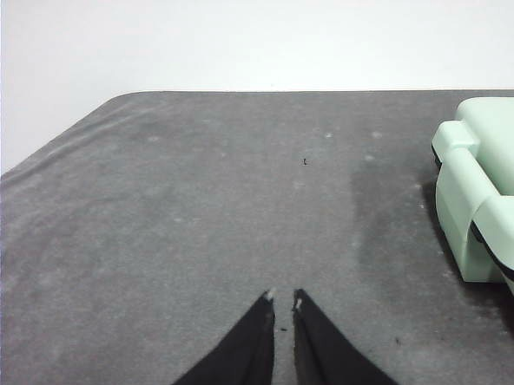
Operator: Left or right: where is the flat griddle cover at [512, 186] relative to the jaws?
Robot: Right.
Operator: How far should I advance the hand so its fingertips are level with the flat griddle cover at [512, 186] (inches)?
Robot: 5.2 in.
